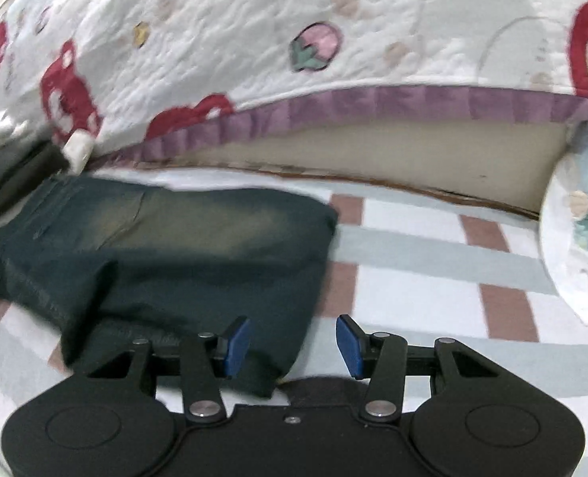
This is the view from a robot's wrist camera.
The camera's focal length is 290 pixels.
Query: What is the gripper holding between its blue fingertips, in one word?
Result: Nothing
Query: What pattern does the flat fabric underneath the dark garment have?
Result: Stripes and checks
Query: Depth reading at pixel 523,149 in centimetres? Leave out the unit.
Result: 30.8
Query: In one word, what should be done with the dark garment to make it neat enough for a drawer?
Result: Fold
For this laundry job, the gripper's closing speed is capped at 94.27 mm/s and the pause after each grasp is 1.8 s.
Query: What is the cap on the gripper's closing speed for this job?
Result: The closing speed is capped at 94.27 mm/s.
